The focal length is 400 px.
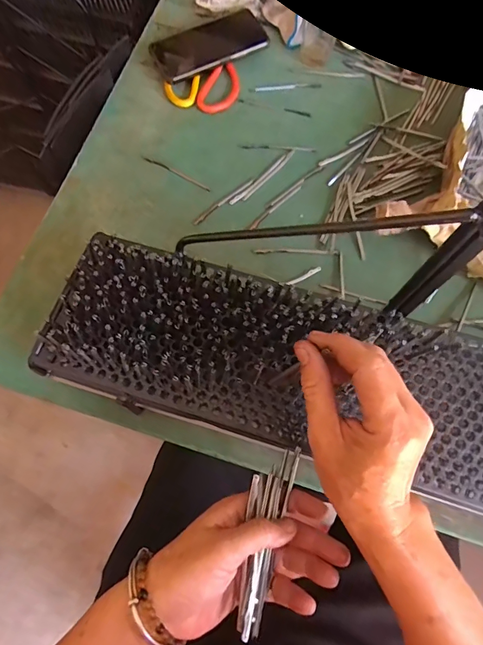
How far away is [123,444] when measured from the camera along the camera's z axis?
1013 mm

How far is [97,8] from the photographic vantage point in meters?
0.824

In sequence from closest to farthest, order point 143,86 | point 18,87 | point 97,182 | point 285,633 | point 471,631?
point 471,631, point 285,633, point 97,182, point 143,86, point 18,87

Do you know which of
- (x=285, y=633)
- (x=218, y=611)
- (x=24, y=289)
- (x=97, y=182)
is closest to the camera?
(x=218, y=611)

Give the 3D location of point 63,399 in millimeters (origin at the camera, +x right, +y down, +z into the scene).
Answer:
(-189, 82, 421)

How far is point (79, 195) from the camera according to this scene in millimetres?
511

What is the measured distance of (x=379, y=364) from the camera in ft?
0.747

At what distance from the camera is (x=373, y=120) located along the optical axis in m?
0.554

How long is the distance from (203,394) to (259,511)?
103 millimetres

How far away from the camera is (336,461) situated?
0.235 metres

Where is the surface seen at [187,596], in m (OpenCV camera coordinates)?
(-0.034, 0.176, 0.254)

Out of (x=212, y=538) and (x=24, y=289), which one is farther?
(x=24, y=289)

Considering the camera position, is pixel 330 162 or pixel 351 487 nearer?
pixel 351 487

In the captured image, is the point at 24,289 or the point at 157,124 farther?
the point at 157,124

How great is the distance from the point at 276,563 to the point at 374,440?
148 millimetres

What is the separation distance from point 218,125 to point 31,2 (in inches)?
26.43

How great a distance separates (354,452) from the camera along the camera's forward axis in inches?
8.86

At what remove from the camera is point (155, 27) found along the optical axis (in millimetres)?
611

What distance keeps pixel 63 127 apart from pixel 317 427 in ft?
1.678

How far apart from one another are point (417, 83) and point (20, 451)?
113.2 centimetres

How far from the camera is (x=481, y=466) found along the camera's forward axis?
1.057 ft

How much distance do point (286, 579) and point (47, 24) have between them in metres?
1.128

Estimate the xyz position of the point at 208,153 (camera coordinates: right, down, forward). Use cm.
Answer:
(-4.4, -22.6, 53.4)
